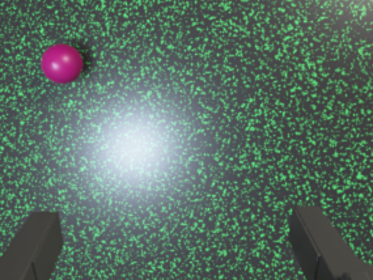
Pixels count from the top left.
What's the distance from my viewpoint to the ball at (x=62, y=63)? 13.5 in
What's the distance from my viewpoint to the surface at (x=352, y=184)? 14.2 in
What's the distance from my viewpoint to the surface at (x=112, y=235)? 15.9 in
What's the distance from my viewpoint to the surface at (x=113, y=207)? 15.7 in
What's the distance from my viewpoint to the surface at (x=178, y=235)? 15.5 in
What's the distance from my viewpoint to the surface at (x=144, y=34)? 14.4 in
